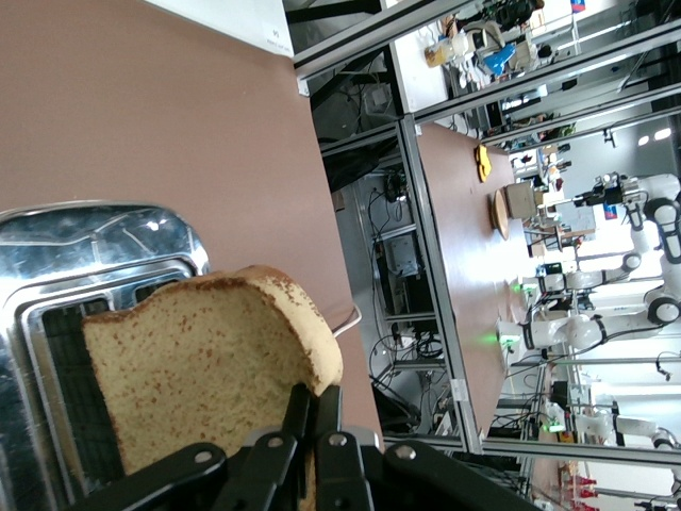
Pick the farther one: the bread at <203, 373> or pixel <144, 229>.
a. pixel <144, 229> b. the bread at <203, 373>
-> a
